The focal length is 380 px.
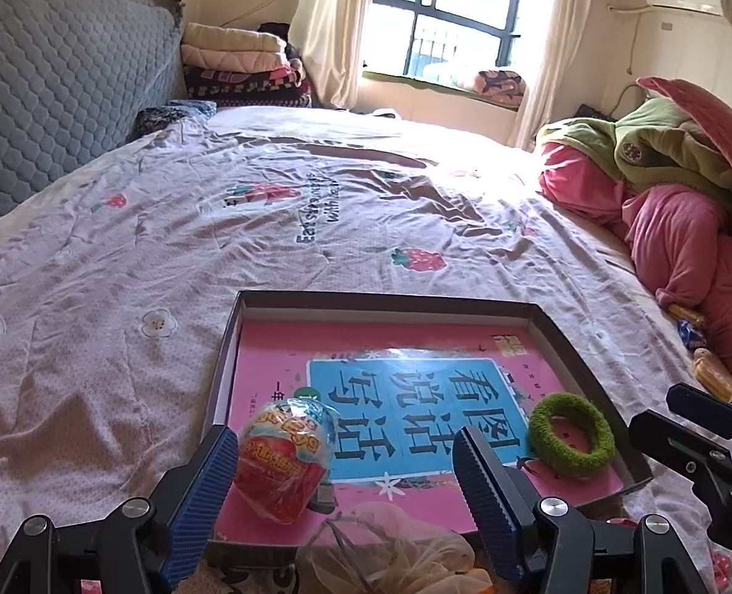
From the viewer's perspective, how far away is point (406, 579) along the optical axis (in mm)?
119

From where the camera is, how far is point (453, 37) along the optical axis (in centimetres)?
285.4

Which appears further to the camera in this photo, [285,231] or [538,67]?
[538,67]

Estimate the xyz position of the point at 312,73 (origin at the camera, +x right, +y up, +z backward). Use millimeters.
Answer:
(-330, 1471, -2152)

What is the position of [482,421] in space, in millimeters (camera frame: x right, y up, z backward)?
(89, -93, -267)

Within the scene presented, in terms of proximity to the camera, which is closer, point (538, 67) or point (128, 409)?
point (128, 409)

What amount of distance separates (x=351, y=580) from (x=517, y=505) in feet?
0.31

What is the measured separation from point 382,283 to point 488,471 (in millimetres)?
337

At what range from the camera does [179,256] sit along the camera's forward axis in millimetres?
385

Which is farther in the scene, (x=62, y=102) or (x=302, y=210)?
(x=62, y=102)

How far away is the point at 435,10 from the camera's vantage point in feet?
8.76

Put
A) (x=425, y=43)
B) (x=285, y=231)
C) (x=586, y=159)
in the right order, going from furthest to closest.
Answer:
(x=425, y=43), (x=586, y=159), (x=285, y=231)

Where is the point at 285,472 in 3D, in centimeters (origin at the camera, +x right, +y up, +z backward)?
(-4.0, -8.7, -17.1)

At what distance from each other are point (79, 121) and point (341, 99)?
192.7 centimetres

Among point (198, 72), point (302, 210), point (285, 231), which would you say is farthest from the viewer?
point (198, 72)

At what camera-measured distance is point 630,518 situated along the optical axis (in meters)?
0.20

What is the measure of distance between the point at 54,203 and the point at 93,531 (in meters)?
0.66

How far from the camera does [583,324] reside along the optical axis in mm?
411

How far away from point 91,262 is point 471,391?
0.42 metres

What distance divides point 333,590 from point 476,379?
220 mm

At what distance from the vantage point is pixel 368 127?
4.087ft

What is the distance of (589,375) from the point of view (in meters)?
0.29

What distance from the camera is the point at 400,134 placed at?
3.894 ft
